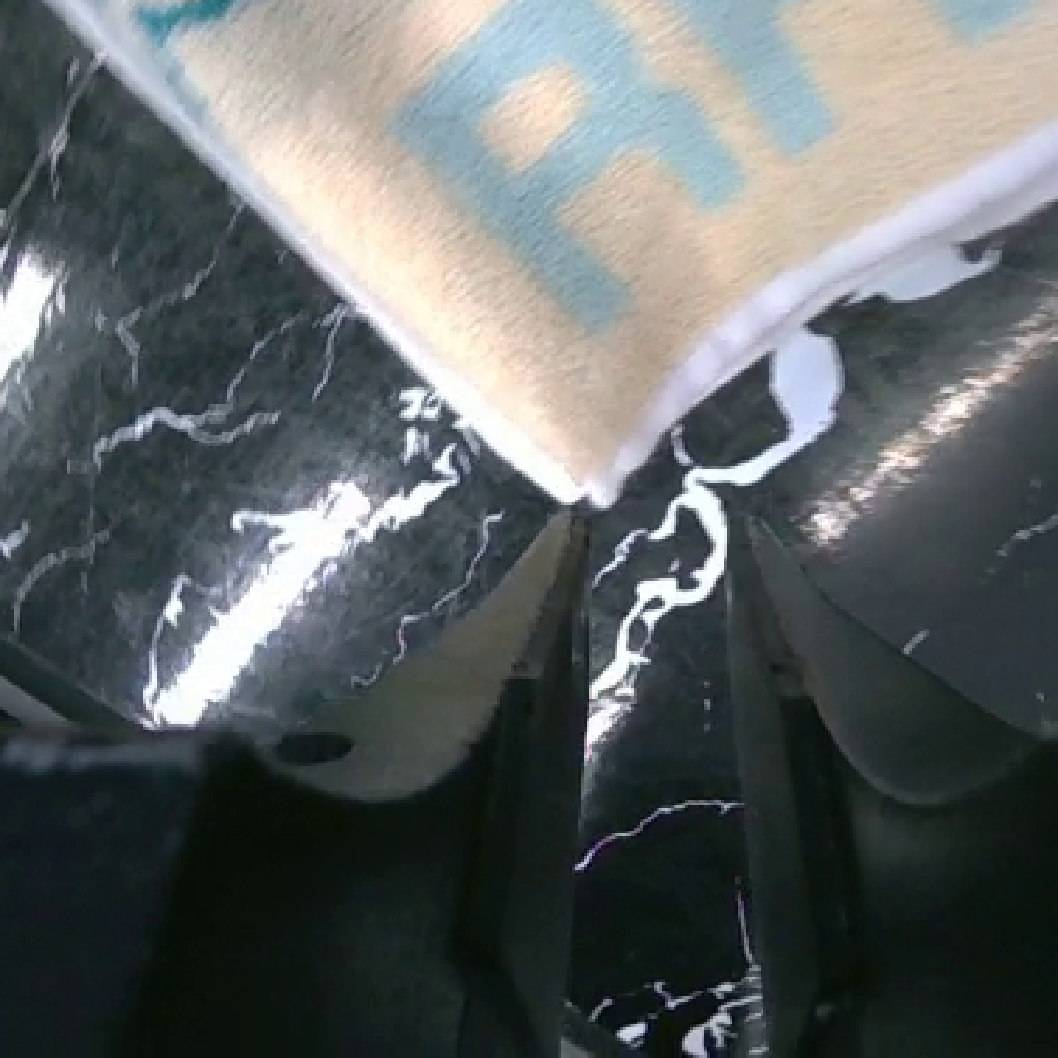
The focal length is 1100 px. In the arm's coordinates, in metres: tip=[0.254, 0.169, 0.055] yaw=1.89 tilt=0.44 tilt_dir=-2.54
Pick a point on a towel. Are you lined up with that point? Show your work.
Towel: at (599, 32)
Going straight down, the gripper lands at: (687, 427)
Gap right in the picture: about -0.010 m
Gap up in the picture: about 0.063 m
Picture right, in the arm's axes = (cos(yaw), sin(yaw)) = (cos(1.89), sin(1.89)) = (-0.314, 0.949)
Picture up, in the arm's axes = (-sin(yaw), cos(yaw)) = (-0.949, -0.314)
Move = gap right * picture right + gap up * picture up = -0.010 * (-0.314, 0.949) + 0.063 * (-0.949, -0.314) = (-0.057, -0.029) m
New position = tip + move = (0.254, 0.169) + (-0.057, -0.029) = (0.197, 0.140) m
Distance to move = sqrt((-0.057)^2 + (-0.029)^2) = 0.064 m
Lined up (within 0.02 m)? 0.064 >= 0.02, so no
